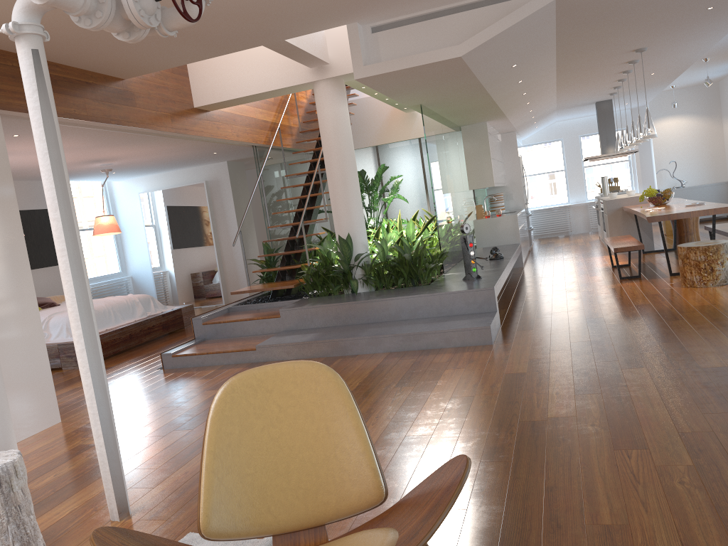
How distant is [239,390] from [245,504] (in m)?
0.35

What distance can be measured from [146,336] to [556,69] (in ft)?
19.3

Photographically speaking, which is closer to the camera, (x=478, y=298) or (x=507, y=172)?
(x=478, y=298)

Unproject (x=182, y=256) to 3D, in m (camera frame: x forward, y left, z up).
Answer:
(10.72, 3.09, 0.28)

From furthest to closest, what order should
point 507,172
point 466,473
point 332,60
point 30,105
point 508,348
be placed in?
point 507,172 > point 332,60 > point 508,348 > point 30,105 > point 466,473

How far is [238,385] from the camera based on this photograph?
2.03 metres

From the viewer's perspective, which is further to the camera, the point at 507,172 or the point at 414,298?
the point at 507,172

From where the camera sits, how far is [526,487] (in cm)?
254

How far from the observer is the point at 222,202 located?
10510mm

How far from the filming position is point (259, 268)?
11051 millimetres

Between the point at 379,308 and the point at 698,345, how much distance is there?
8.83 ft

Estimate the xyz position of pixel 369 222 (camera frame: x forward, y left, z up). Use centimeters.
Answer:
(931, -8, 75)

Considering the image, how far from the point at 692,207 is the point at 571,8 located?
10.3 ft

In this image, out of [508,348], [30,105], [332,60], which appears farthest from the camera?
[332,60]

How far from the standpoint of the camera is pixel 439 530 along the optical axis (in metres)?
2.31

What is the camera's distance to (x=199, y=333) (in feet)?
21.3

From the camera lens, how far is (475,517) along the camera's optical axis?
2362 millimetres

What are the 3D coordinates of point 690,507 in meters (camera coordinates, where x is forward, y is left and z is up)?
(2.22, -1.15, -0.82)

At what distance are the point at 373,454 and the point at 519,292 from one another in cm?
574

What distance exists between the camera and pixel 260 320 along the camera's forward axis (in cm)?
627

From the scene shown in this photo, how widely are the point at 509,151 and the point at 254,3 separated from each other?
838 cm

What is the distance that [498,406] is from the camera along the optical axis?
3.56 metres

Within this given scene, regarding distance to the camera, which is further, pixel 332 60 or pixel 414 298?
pixel 332 60
